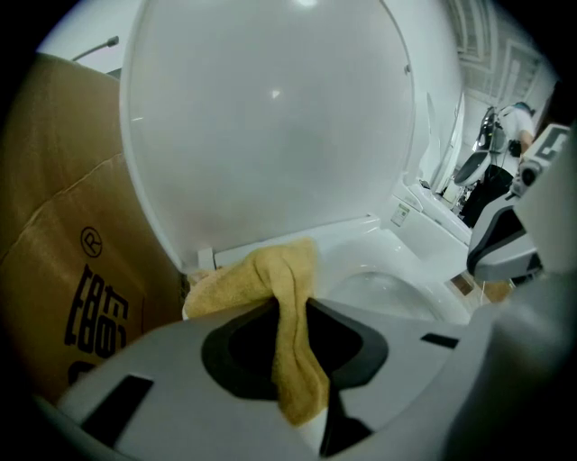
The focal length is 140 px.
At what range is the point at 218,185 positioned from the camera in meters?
0.094

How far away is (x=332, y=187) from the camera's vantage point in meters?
0.154

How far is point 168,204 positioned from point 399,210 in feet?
2.585

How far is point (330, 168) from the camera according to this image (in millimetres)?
137

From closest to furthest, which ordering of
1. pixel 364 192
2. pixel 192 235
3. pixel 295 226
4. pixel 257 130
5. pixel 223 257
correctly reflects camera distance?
pixel 257 130, pixel 192 235, pixel 223 257, pixel 295 226, pixel 364 192

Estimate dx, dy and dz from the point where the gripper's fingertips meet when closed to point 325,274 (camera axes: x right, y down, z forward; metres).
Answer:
(0.033, -0.004, 0.038)

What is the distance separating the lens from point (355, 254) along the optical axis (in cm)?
17.8

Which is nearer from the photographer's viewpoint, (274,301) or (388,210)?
(274,301)

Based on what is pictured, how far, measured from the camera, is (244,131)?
0.081m

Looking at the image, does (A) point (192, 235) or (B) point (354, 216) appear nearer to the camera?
(A) point (192, 235)

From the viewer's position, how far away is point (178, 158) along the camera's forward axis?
68mm

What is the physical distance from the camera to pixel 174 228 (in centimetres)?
9.2

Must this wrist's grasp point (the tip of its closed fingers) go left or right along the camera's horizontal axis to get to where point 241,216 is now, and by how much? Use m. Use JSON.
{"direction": "left", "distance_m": 0.052}

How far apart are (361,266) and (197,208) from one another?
198 mm

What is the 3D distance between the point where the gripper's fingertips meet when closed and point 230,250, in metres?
0.079

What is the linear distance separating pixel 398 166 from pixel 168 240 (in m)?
0.346

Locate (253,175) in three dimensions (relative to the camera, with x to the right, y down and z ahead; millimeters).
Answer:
(-28, -45, 103)

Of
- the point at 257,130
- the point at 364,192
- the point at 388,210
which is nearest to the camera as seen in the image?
the point at 257,130

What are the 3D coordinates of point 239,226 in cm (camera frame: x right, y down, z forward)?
(-4.7, -0.4, 12.5)

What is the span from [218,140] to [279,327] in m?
0.137

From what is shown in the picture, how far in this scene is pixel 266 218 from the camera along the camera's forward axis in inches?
5.30

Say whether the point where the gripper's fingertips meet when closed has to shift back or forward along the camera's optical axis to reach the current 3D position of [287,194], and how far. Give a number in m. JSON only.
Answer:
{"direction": "forward", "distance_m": 0.020}

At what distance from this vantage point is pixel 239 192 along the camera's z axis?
10.6cm

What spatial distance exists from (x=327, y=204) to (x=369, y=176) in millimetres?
83

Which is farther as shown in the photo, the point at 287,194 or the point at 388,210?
the point at 388,210

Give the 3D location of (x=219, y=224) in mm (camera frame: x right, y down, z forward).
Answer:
(-62, -6, 113)

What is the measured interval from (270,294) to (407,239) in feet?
2.445
